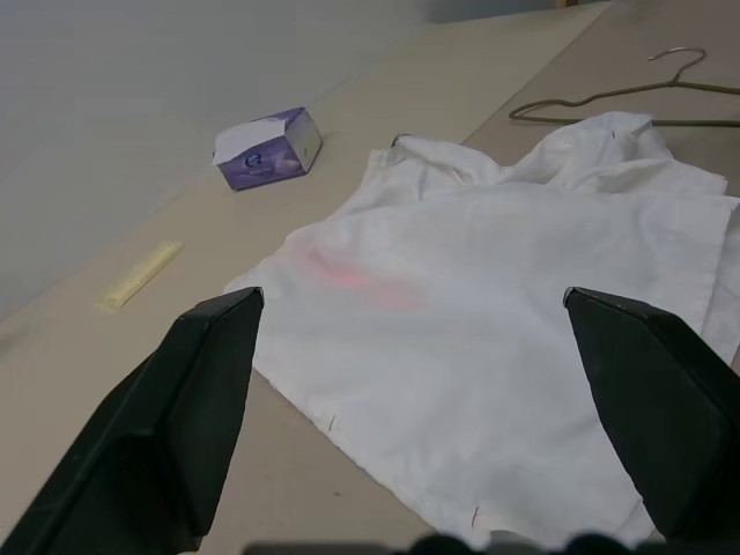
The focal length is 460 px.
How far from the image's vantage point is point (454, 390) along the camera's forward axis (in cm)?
24.8

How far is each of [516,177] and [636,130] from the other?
10.6 cm

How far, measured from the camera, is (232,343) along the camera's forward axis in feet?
0.275

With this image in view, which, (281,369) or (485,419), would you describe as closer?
(485,419)

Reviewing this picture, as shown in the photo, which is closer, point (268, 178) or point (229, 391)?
point (229, 391)

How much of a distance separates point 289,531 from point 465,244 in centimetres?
21.7

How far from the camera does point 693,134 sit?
37.8cm

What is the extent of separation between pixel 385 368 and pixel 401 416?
0.036m

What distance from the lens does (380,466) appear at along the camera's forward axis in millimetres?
235

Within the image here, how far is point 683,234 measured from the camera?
262mm

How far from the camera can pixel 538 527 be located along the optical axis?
0.189 meters

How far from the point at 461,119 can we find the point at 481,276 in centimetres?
30.8

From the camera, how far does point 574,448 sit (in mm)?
209

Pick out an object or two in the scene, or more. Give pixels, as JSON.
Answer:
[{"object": "wire hanger", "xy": [624, 94]}]

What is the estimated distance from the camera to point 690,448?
2.54 inches

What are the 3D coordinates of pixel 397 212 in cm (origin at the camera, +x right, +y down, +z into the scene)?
(2.5, -5.6, 38.4)

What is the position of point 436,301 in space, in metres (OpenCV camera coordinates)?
(0.046, 0.015, 0.306)
